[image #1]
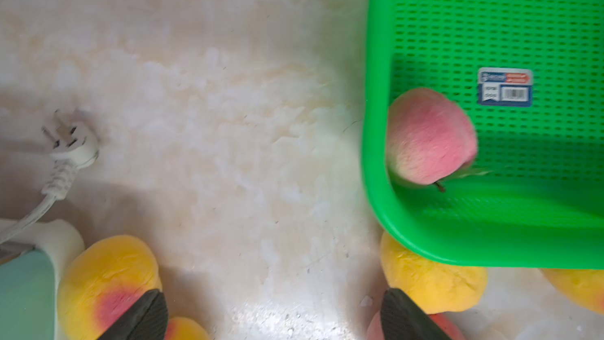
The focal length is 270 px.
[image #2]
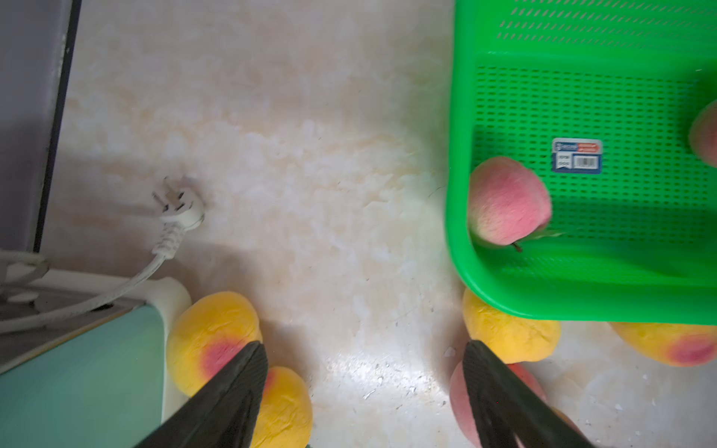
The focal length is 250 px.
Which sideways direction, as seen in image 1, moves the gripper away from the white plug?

Right.

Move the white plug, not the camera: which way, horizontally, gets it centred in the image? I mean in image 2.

Right.

